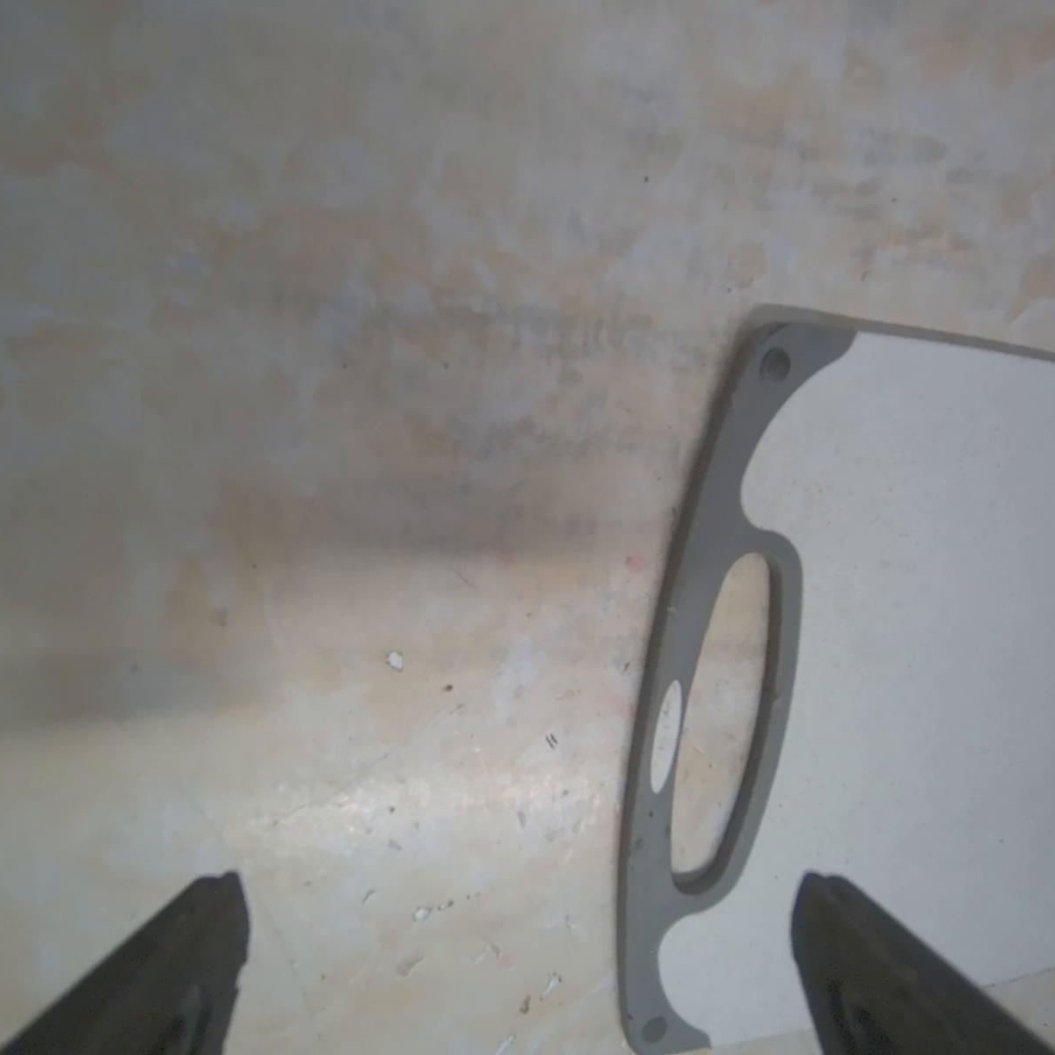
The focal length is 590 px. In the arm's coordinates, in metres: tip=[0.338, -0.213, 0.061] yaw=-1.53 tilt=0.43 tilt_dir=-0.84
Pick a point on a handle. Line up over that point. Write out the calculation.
Handle: at (789, 349)
Where the gripper would land: (433, 742)
Error right in the image ~ 0.089 m
Error up in the image ~ 0.083 m
Image right, in the arm's axes = (cos(yaw), sin(yaw)) = (cos(-1.53), sin(-1.53)) = (0.041, -0.999)
Image up, in the arm's axes = (-sin(yaw), cos(yaw)) = (0.999, 0.041)
Move = error right * image right + error up * image up = 0.089 * (0.041, -0.999) + 0.083 * (0.999, 0.041) = (0.087, -0.086) m
New position = tip + move = (0.338, -0.213) + (0.087, -0.086) = (0.425, -0.299) m
Length of the move = sqrt(0.087**2 + (-0.086)**2) = 0.122 m
Lined up before the move (within 0.02 m)? 0.122 >= 0.02, so no
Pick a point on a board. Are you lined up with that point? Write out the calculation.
Board: at (1036, 533)
Where the gripper would land: (433, 742)
Error right in the image ~ 0.193 m
Error up in the image ~ 0.035 m
Image right, in the arm's axes = (cos(yaw), sin(yaw)) = (cos(-1.53), sin(-1.53)) = (0.041, -0.999)
Image up, in the arm's axes = (-sin(yaw), cos(yaw)) = (0.999, 0.041)
Move = error right * image right + error up * image up = 0.193 * (0.041, -0.999) + 0.035 * (0.999, 0.041) = (0.043, -0.191) m
New position = tip + move = (0.338, -0.213) + (0.043, -0.191) = (0.381, -0.404) m
Length of the move = sqrt(0.043**2 + (-0.191)**2) = 0.196 m
Lined up (within 0.02 m)? 0.196 >= 0.02, so no
